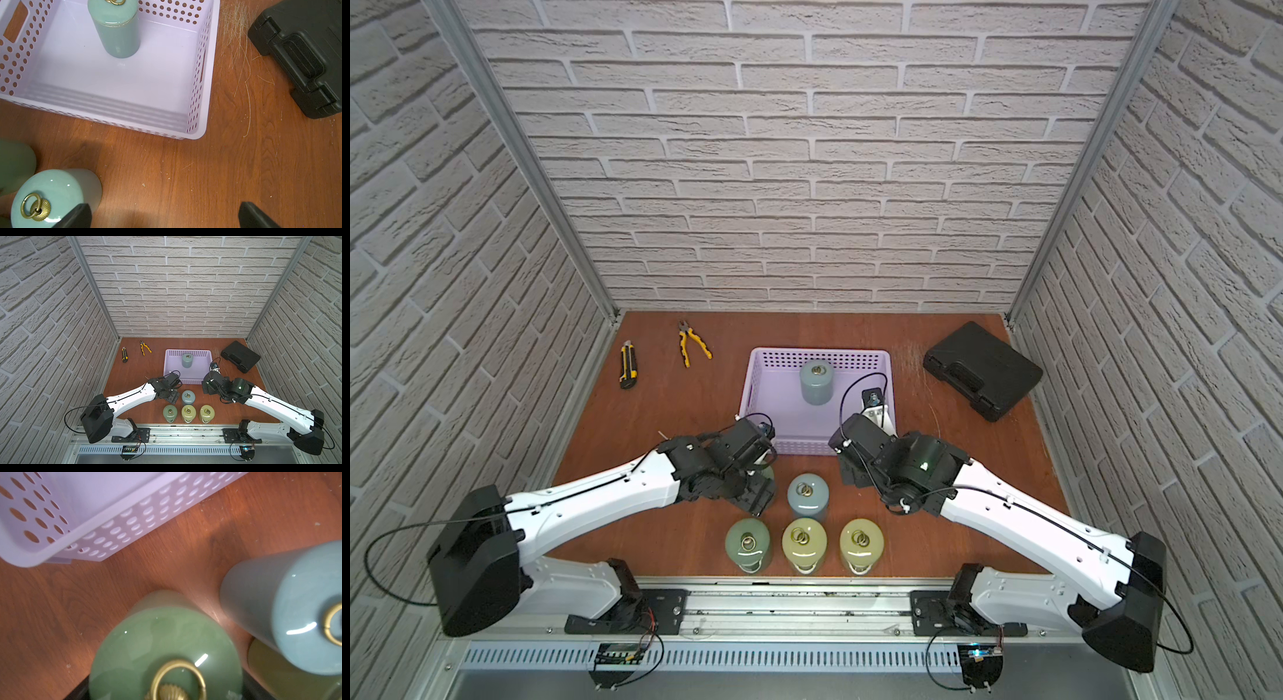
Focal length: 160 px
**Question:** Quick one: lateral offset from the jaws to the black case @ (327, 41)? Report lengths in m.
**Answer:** right: 0.307

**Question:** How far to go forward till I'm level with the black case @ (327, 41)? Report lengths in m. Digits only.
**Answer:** 0.273

